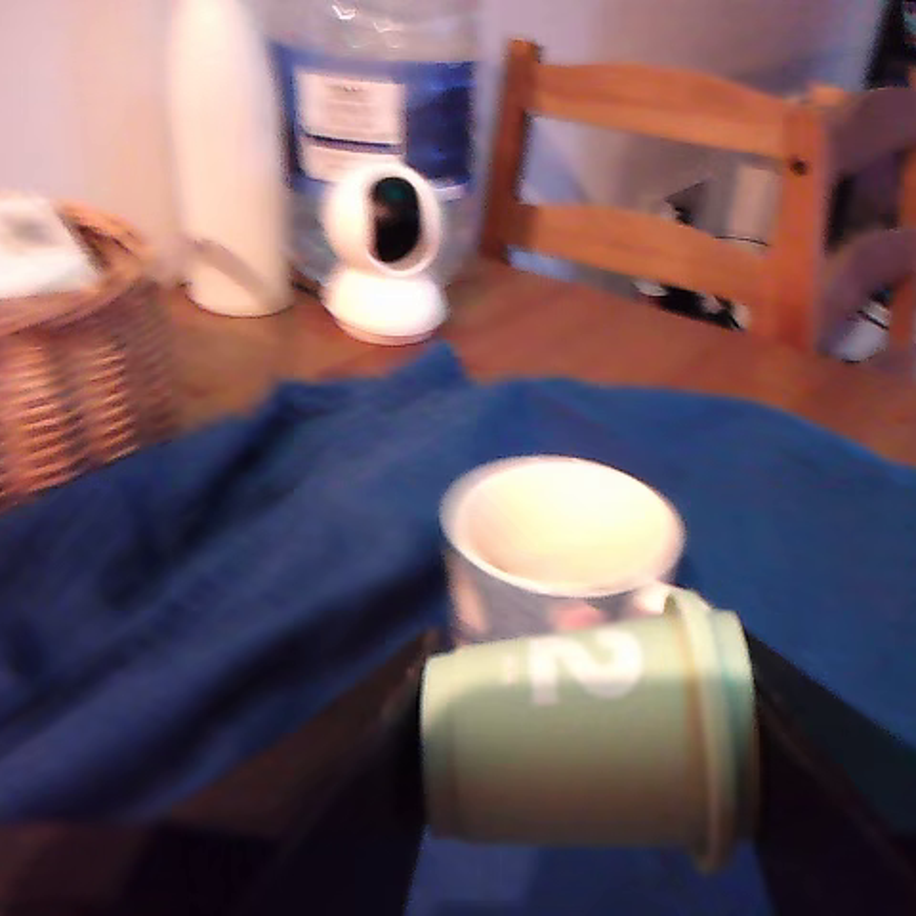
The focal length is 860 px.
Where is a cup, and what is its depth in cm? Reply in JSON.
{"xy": [562, 542], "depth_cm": 34.3}
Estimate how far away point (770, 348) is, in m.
0.668
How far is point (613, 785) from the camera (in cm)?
10.9
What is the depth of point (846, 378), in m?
0.631
